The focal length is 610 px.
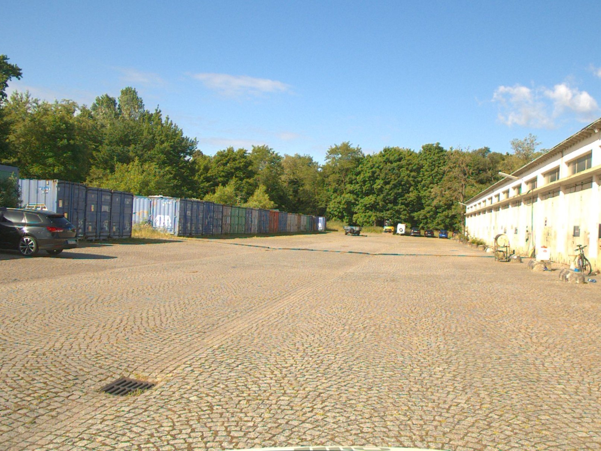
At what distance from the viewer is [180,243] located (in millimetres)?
34535

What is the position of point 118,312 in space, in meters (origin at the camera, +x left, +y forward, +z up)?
(2.96, 9.90, -1.35)

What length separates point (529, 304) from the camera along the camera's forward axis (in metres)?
12.8

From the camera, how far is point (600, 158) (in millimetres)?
23859

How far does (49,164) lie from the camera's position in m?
62.0

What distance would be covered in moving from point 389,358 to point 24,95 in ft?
209

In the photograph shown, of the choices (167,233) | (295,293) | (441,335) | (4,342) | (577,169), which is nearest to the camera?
(4,342)

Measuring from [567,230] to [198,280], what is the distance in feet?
68.3

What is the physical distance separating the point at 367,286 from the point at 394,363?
8855mm

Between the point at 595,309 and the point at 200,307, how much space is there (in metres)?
7.86

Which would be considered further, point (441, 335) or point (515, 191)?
point (515, 191)

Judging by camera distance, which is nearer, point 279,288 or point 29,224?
point 279,288

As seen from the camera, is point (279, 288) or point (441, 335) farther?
point (279, 288)

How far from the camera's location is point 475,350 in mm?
7771

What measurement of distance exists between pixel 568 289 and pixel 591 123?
1031 centimetres

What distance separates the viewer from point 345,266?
79.5ft

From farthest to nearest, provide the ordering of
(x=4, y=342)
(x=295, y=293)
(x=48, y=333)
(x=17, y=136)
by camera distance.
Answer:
1. (x=17, y=136)
2. (x=295, y=293)
3. (x=48, y=333)
4. (x=4, y=342)

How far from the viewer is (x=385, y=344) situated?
26.6 feet

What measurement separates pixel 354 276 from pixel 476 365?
12.1m

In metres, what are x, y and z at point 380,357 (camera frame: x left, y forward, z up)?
(-0.96, 7.29, -1.52)

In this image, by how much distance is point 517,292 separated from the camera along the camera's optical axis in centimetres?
1499

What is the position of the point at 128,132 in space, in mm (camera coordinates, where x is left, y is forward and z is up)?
(21467, 75927, 11095)

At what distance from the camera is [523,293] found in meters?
14.7
